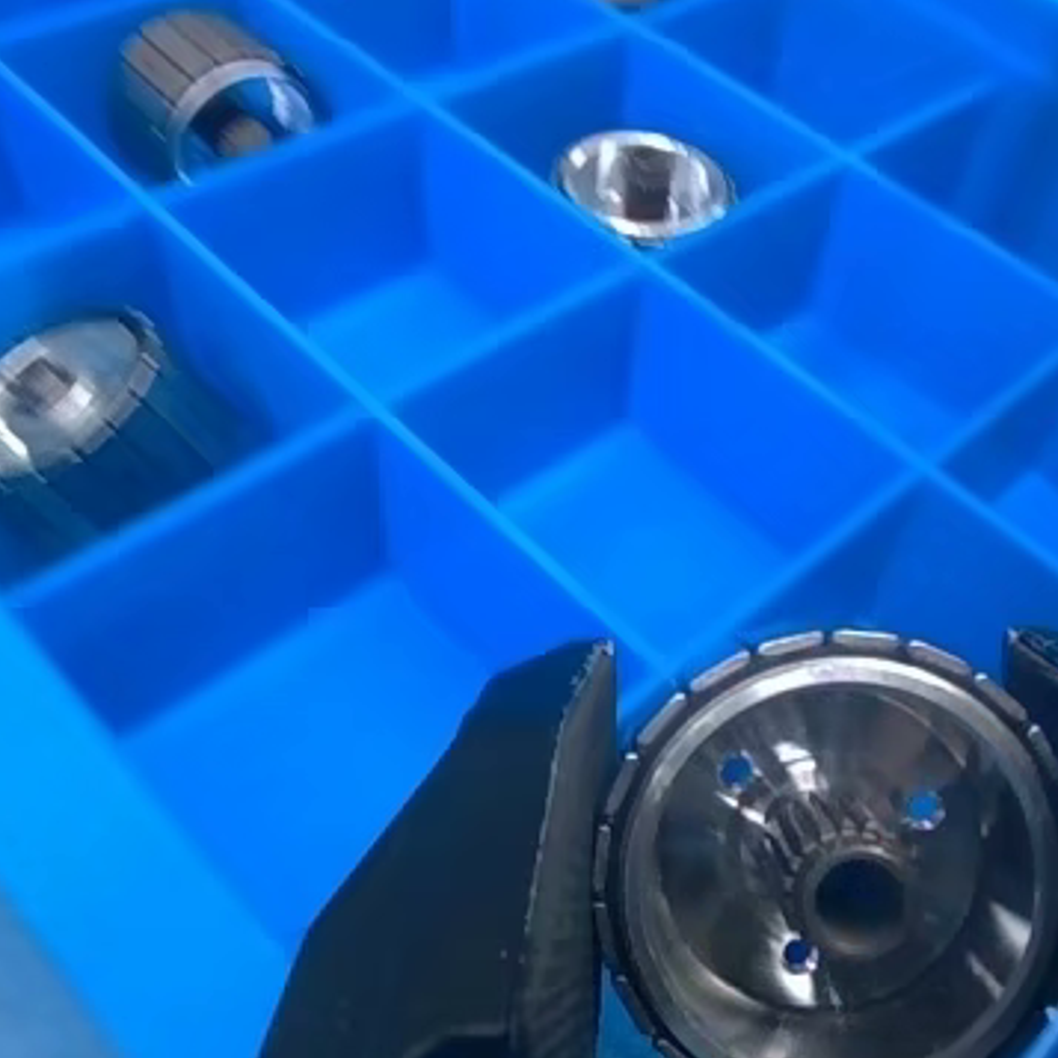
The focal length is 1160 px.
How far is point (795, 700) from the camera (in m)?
0.09
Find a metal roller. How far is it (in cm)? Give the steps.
Pixel: (208, 99)
Edge pixels: (118, 120), (278, 56)
Size in pixels = sqrt((278 - 118)^2 + (120 - 56)^2) = 172 px
Real size: about 3.2 cm
Distance from the camera = focal length * real size / size in pixels = 1160 * 3.2 / 172 = 21.6 cm
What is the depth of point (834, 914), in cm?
8.2
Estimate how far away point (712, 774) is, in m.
0.09
